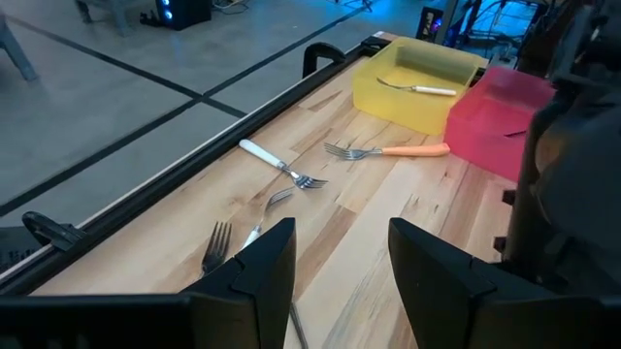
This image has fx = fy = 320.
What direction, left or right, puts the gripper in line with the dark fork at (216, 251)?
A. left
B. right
A. left
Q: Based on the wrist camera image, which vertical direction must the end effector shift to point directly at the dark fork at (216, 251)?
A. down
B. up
A. down
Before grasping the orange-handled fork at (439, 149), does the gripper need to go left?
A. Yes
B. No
B. No
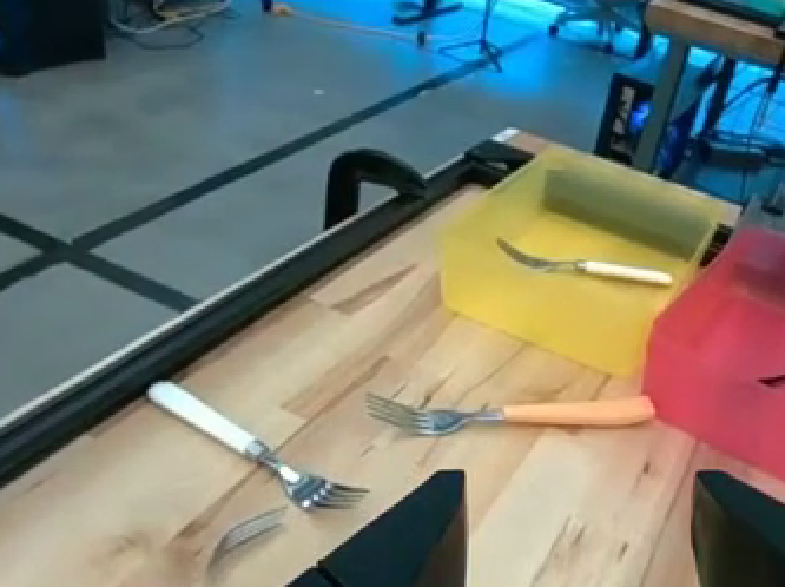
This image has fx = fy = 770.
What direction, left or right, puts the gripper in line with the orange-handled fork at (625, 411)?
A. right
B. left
A. right
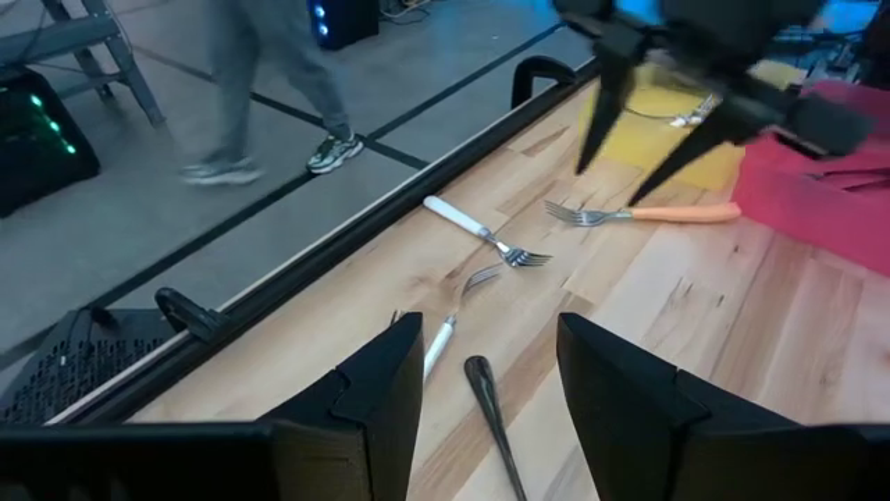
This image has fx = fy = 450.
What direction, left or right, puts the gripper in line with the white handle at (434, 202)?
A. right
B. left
B. left
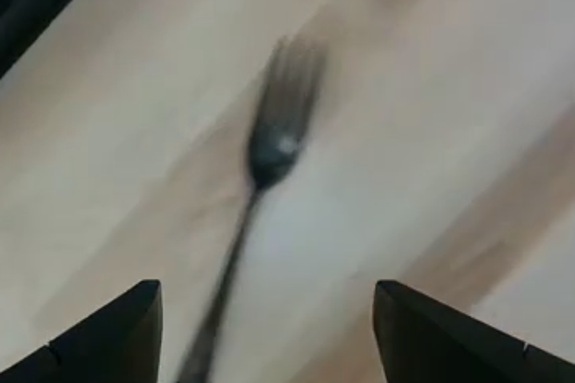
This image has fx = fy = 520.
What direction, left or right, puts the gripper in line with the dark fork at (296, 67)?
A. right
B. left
A. right
